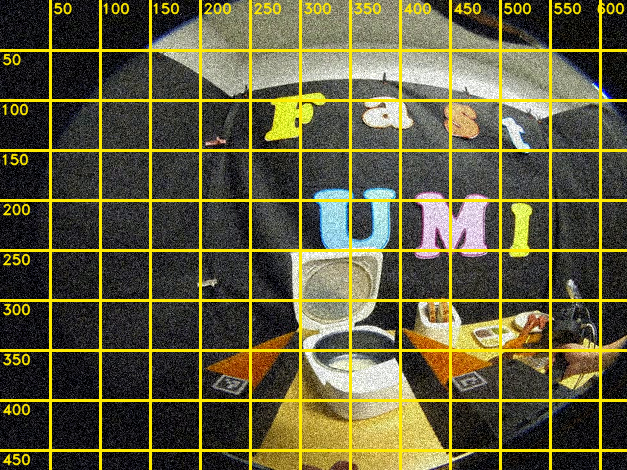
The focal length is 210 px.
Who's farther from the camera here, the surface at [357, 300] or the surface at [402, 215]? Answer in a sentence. Of the surface at [357, 300] and the surface at [402, 215], the one sitting further away is the surface at [402, 215].
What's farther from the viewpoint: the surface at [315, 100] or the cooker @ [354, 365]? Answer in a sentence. Between the surface at [315, 100] and the cooker @ [354, 365], the more distant from the lens is the surface at [315, 100].
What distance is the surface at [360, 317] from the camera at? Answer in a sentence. The depth of the surface at [360, 317] is 562 millimetres.
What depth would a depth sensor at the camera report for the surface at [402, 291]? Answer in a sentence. The distance from the camera to the surface at [402, 291] is 785 millimetres.
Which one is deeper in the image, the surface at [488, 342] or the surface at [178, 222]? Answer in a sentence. When the surface at [178, 222] and the surface at [488, 342] are compared by camera distance, the farther is the surface at [178, 222].
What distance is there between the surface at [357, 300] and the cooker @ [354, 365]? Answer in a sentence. The surface at [357, 300] and the cooker @ [354, 365] are 217 millimetres apart.
